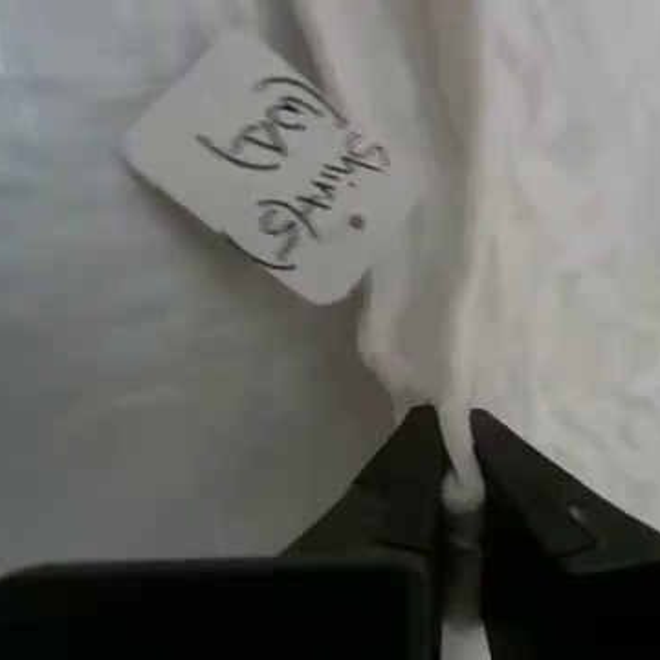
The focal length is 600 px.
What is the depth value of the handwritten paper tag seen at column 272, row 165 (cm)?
12.6 cm.
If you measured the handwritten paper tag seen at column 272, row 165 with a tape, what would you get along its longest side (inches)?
2.3 in end to end.
